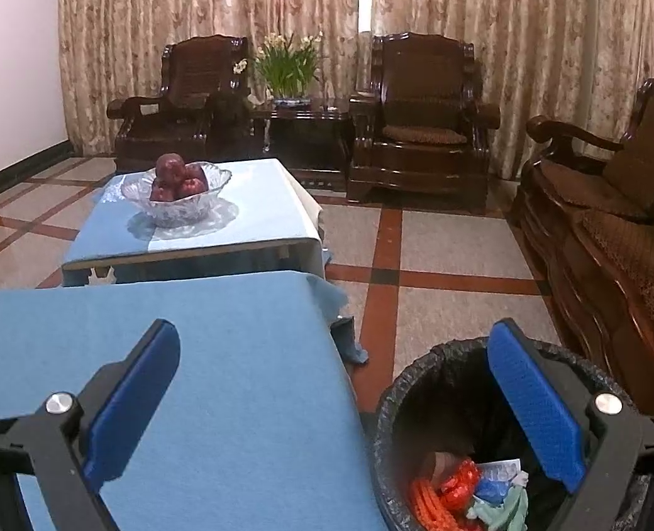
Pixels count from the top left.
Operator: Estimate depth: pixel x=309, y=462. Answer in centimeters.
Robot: about 37.3 centimeters
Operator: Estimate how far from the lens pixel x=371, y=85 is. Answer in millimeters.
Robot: about 2376 millimeters
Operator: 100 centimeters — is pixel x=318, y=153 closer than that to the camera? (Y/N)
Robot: N
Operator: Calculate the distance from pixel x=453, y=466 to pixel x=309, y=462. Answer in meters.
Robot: about 0.261 meters
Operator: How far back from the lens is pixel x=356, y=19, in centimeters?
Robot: about 230.8 centimeters
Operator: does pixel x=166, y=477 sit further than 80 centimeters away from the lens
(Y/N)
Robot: N
